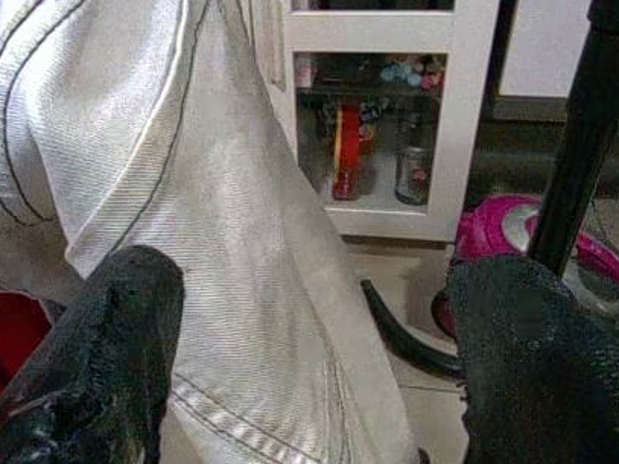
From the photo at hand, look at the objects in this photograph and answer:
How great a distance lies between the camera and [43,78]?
17.9 centimetres

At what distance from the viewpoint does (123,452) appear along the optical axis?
6.6 centimetres

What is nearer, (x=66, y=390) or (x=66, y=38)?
(x=66, y=390)

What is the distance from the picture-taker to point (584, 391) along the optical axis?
0.218ft

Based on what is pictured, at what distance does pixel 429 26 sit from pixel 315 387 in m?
0.722

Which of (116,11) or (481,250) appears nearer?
(116,11)

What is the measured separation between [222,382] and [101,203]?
0.253 ft

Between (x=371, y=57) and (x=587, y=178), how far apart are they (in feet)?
2.224

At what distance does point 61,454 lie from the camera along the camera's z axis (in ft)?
0.190

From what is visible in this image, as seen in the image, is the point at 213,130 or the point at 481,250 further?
the point at 481,250

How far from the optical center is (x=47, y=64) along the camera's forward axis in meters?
0.180

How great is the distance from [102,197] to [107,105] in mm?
29

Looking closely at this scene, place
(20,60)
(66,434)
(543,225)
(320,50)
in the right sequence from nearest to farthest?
(66,434)
(20,60)
(543,225)
(320,50)

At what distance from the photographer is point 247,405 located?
0.219 meters

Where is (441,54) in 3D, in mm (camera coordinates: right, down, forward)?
(189, -253, 878)

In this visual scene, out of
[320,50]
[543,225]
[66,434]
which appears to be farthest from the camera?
[320,50]

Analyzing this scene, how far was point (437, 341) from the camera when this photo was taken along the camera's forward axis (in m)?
1.002

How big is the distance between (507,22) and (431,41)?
0.357 ft

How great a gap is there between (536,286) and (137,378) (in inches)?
2.16

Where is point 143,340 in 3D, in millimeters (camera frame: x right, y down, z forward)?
(-21, 14, 76)

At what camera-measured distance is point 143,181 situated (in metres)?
0.189

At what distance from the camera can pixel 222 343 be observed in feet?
0.693

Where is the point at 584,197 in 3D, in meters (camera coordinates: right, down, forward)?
(0.133, -0.017, 0.300)
